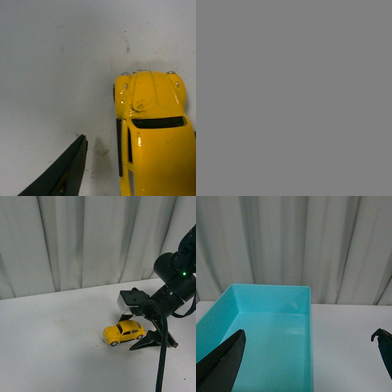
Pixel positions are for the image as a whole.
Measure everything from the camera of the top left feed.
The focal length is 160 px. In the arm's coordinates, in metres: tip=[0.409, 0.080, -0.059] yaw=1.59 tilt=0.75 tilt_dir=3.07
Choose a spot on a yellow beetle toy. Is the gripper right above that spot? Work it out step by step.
Yellow beetle toy: pixel (157, 135)
Spot straight below the gripper: (129, 136)
Gap right in the image ≈ 0.011 m
Gap up in the image ≈ 0.001 m
Image right, in the arm's axes = (cos(yaw), sin(yaw)) = (cos(1.59), sin(1.59)) = (-0.019, 1.000)
Image up, in the arm's axes = (-sin(yaw), cos(yaw)) = (-1.000, -0.019)
Move = gap right × image right + gap up × image up = 0.011 × (-0.019, 1.000) + 0.001 × (-1.000, -0.019) = (-0.001, 0.011) m
New position = tip + move = (0.409, 0.080) + (-0.001, 0.011) = (0.408, 0.091) m
Distance to move = √((-0.001)² + 0.011²) = 0.011 m
Lined up (within 0.02 m)? 0.011 < 0.02, so yes
